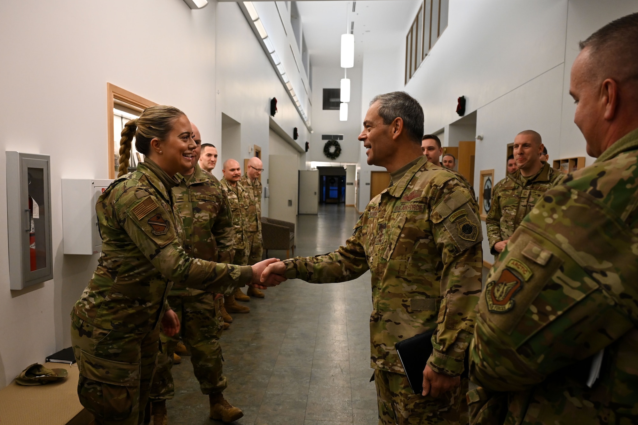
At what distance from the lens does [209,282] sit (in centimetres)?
166

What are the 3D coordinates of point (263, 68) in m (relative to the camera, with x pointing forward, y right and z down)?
(9.25, -1.29, -3.33)

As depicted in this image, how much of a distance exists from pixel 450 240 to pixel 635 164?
2.44 ft

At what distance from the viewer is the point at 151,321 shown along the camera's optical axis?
1695 mm

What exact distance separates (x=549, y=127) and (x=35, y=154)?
17.2 feet

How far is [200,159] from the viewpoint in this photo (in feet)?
15.3

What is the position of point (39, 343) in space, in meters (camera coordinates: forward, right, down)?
(2.50, -1.75, 0.82)

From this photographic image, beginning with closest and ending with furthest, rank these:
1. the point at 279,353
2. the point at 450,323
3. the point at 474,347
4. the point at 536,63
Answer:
the point at 474,347 → the point at 450,323 → the point at 279,353 → the point at 536,63

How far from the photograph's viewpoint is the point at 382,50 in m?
19.1

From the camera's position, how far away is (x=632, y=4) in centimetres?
344

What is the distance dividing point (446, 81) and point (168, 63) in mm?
7798

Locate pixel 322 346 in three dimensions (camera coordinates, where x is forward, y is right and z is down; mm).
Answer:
(3807, 33, 1280)

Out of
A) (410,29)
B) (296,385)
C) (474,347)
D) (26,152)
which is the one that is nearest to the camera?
(474,347)

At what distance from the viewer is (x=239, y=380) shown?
122 inches

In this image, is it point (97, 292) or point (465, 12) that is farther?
point (465, 12)

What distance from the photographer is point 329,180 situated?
2925 centimetres

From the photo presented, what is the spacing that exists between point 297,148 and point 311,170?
1.34 meters

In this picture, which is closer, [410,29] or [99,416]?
[99,416]

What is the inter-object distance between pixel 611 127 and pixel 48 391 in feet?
9.21

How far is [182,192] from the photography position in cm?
271

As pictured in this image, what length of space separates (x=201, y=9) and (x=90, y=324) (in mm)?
4735

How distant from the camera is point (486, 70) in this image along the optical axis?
739 cm

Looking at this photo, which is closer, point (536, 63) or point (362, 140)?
point (362, 140)
